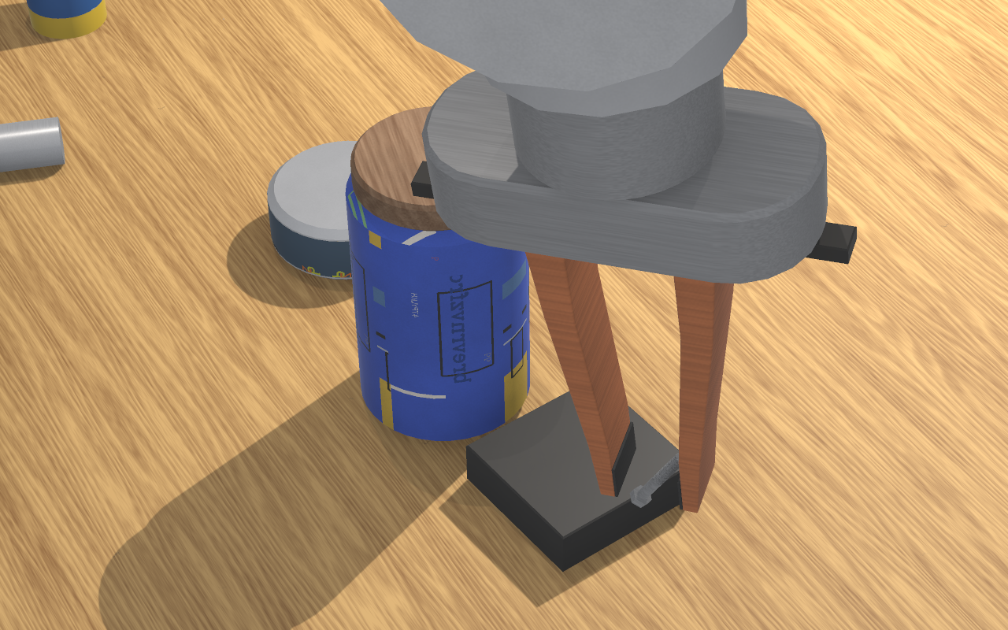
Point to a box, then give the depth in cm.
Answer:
[562, 481], 104.1 cm

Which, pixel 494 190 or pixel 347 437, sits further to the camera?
pixel 347 437

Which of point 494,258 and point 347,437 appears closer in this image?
point 494,258

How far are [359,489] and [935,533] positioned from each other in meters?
0.276

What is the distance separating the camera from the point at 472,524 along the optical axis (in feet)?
3.458

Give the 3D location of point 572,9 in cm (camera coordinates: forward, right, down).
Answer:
(51.8, 1.6, -7.1)

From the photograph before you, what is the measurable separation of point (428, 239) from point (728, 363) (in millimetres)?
206

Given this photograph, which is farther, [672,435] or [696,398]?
[672,435]

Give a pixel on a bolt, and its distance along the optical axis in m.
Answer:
[645,491], 0.738 m

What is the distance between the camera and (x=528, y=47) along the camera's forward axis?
528mm

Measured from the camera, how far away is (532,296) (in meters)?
1.176

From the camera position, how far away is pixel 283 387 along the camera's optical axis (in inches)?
44.35

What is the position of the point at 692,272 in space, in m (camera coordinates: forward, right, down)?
(0.613, 0.052, -0.012)

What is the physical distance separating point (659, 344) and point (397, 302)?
17.4 centimetres

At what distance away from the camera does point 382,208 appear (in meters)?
1.004

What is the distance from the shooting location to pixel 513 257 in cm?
103.3

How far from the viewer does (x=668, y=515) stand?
1056 millimetres

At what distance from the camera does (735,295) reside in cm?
117.4

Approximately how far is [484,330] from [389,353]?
0.049 m
